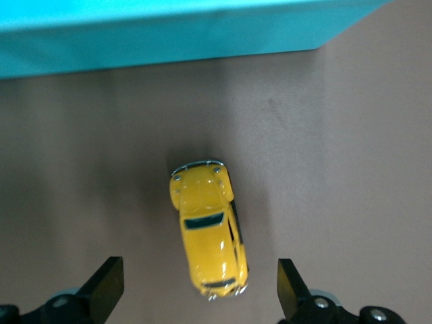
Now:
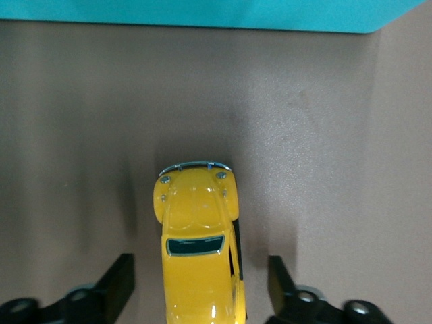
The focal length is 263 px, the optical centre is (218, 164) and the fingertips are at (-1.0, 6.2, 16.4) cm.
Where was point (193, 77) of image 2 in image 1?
[187, 99]
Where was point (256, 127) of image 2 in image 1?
[239, 130]
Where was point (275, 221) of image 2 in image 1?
[262, 198]
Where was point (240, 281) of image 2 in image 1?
[241, 244]
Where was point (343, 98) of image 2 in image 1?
[302, 99]
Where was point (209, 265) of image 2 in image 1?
[215, 234]
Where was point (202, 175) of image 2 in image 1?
[203, 172]
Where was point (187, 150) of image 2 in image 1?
[189, 153]
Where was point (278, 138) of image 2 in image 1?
[256, 136]
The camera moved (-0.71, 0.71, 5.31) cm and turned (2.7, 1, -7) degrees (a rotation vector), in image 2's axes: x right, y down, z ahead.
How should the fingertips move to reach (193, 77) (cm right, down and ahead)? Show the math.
Match in image 1: (187, 99)
Lens distortion: small
Without the rotation = (187, 99) rotated by (-2.7, -1, 7) degrees = (190, 108)
Parallax in y = 108 - 77 = 31 px
Pixels from centre = 108 - 164 = -56 px
Depth = (focal length × move down - pixels from centre × move ahead) / parallax = (263 × 0.71 - (-56) × 5.31) / 31 = (186.73 - (-297.36)) / 31 = 484.09 / 31 = 15.6 cm
Right of the camera = (x - centre x) × depth / focal length = (193 - 218) × 15.6 / 263 = -1.5 cm
Down from the camera = (y - centre y) × depth / focal length = (77 - 164) × 15.6 / 263 = -5.2 cm
Offset = (right, down, depth) - fingertips = (-1.5, -5.2, 15.6) - (-1.0, 6.2, 16.4) = (-0.5, -11.4, -0.8) cm
If I closed now, would that point be between the fingertips? no
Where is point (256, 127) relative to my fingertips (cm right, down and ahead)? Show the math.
Match in image 1: (239, 130)
Lens distortion: small
Without the rotation = (239, 130) rotated by (-2.7, -1, 7) degrees = (238, 145)
Parallax in x = 238 - 256 = -18 px
Pixels from centre = 238 - 218 = 20 px
Depth = (focal length × move right - pixels from centre × move ahead) / parallax = (263 × (-0.71) - 20 × 5.31) / (-18) = (-186.73 - 106.2) / (-18) = -292.93 / (-18) = 16.3 cm
Right of the camera = (x - centre x) × depth / focal length = (256 - 218) × 16.3 / 263 = 2.4 cm
Down from the camera = (y - centre y) × depth / focal length = (127 - 164) × 16.3 / 263 = -2.3 cm
Offset = (right, down, depth) - fingertips = (2.4, -2.3, 16.3) - (-1.0, 6.2, 16.4) = (3.4, -8.5, -0.1) cm
If I closed now, would that point be between the fingertips? no
